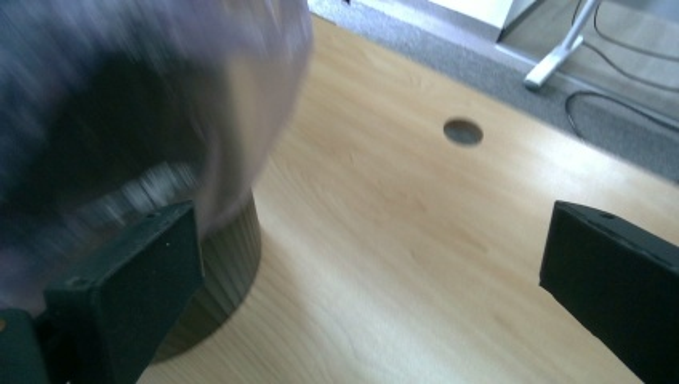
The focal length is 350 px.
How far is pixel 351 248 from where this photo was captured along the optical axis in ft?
1.117

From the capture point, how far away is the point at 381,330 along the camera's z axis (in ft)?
0.976

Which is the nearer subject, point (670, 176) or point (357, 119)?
point (357, 119)

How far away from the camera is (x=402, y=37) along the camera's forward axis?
66.09 inches

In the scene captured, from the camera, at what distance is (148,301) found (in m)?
0.066

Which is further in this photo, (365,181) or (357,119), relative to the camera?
(357,119)

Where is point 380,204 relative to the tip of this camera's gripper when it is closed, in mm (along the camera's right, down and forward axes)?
(35, 7, 259)

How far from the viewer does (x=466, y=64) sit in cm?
156.6

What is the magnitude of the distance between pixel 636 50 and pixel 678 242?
1812 mm

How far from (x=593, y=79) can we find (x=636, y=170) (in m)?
1.451

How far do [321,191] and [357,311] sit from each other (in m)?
0.134

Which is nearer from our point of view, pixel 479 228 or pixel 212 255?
pixel 212 255

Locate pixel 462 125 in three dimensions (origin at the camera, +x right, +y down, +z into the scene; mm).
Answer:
(158, -85, 446)

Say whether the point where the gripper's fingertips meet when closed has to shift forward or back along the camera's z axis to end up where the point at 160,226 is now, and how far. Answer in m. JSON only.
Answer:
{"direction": "back", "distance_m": 0.040}

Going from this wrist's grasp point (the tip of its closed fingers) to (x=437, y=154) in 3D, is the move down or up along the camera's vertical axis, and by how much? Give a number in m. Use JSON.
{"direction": "up", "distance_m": 0.051}

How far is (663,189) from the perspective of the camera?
1.281 feet

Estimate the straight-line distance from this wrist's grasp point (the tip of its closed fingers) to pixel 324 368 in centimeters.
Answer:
21.8

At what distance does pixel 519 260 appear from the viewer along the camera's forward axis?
33.6cm

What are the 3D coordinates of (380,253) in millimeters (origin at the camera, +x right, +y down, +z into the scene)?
(40, 60, 339)

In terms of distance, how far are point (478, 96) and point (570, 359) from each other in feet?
1.087

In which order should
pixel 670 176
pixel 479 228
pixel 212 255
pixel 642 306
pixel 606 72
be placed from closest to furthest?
pixel 642 306 → pixel 212 255 → pixel 479 228 → pixel 670 176 → pixel 606 72

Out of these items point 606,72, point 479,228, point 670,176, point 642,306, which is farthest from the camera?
point 606,72

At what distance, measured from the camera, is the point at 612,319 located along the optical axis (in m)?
0.069

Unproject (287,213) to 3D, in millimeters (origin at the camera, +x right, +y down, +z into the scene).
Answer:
(-53, 23, 362)

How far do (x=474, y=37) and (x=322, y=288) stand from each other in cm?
175.6

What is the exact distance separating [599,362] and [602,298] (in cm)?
29.3

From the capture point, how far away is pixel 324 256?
1.101 ft
